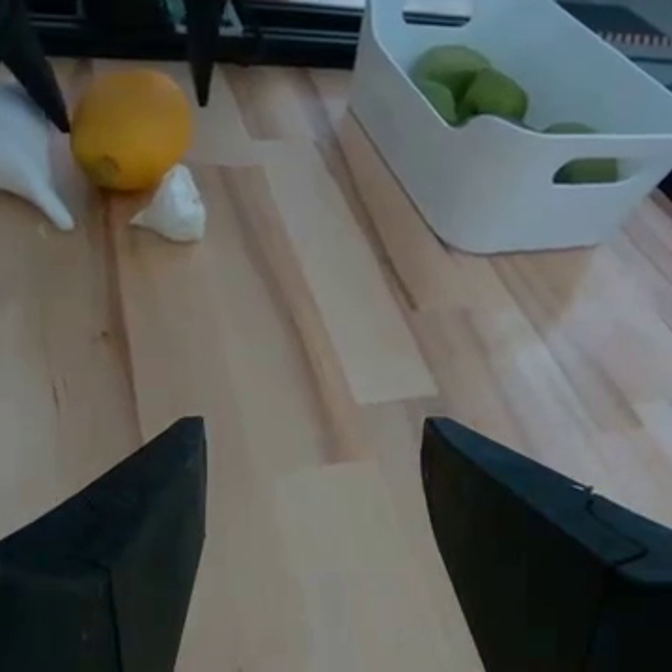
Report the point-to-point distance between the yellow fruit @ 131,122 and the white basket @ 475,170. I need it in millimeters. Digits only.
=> 176
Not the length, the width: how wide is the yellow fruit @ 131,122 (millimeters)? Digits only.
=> 61
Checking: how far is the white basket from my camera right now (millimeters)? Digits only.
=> 312
